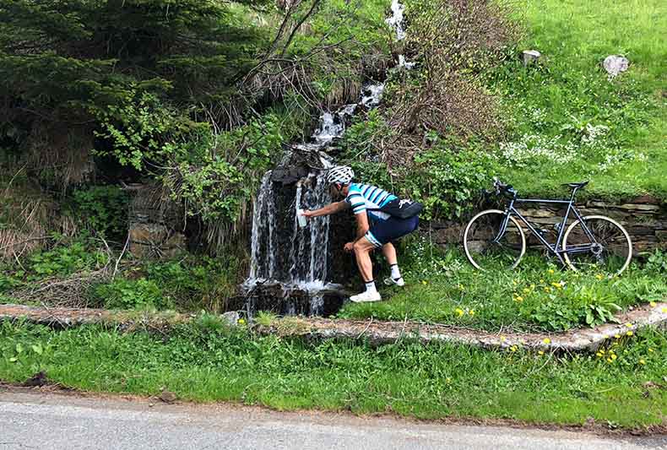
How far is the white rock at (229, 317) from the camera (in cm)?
532.8
